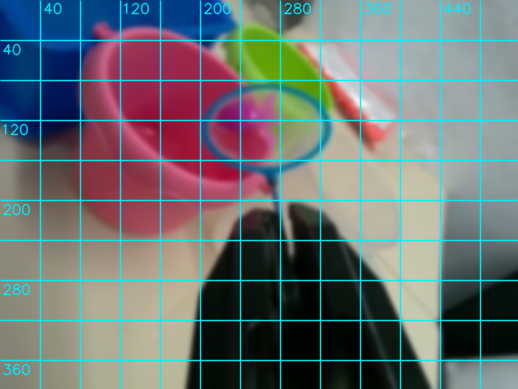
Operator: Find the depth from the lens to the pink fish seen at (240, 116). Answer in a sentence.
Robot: It's about 0.191 m away.
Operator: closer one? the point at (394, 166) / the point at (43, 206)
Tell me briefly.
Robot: Looks like the point at (43, 206).
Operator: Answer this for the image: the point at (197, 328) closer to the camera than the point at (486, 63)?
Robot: Yes.
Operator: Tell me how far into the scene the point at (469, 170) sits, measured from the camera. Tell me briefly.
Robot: 0.642 m or so.
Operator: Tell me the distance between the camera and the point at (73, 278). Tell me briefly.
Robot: Approximately 0.186 m.
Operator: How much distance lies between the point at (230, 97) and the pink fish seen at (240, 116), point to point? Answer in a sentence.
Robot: I get 0.013 m.
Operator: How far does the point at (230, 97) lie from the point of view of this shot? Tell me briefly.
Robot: Depth: 0.182 m.
